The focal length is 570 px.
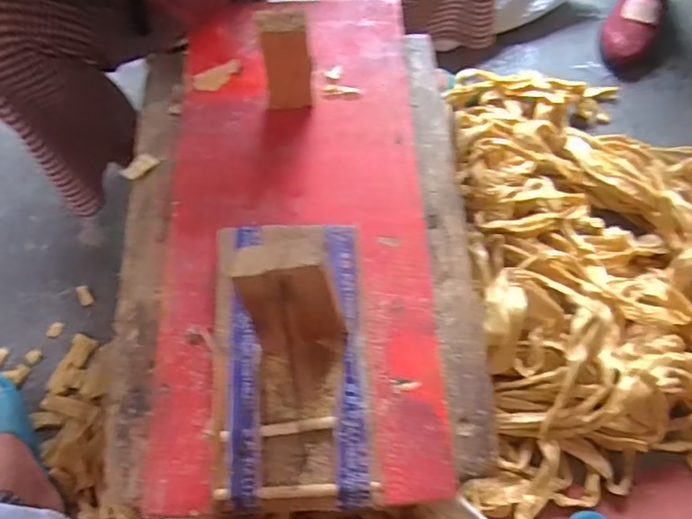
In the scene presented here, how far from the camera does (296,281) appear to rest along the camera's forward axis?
271mm

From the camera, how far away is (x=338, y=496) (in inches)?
11.28

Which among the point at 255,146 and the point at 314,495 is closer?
the point at 314,495

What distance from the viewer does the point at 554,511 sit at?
0.71 metres

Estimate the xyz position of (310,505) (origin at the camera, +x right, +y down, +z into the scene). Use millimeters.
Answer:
(-18, 123, 287)

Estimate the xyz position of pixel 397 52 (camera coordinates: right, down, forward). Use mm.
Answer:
(41, -162, 445)

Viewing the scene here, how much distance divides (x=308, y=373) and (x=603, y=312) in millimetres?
529

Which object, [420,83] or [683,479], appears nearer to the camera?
[420,83]

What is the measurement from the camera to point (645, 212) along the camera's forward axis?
0.81 m

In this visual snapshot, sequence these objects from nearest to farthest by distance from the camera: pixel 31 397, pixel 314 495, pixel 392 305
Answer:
pixel 314 495 < pixel 392 305 < pixel 31 397

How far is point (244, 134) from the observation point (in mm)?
408

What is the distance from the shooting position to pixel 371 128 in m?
0.41

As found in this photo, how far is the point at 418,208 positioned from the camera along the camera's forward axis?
1.264 feet

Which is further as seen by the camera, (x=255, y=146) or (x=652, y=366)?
(x=652, y=366)

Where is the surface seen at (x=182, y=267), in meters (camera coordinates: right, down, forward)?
(-0.105, 0.005, 0.366)

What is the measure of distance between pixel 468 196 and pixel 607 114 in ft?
1.13

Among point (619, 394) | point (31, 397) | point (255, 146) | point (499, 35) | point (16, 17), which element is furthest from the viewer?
point (499, 35)

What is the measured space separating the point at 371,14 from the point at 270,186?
0.18 metres

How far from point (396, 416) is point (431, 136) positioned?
20.5 centimetres

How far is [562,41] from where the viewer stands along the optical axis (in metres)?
1.07

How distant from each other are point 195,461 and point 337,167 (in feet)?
0.68

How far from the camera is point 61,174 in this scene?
25.02 inches

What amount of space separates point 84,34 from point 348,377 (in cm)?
49.9
